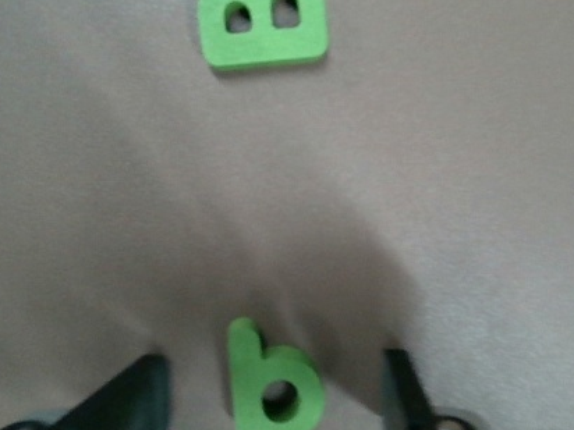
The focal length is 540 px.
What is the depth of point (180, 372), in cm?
14.7
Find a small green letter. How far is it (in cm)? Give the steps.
Pixel: (257, 368)
Edge pixels: (232, 382), (316, 374)
Apparent size = sqrt((316 - 232)^2 + (382 - 374)^2) = 84 px
Actual size ≈ 2.2 cm
Depth = focal length * actual size / apparent size = 540 * 2.2 / 84 = 14.1 cm
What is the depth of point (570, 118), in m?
0.15
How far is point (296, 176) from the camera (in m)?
0.14
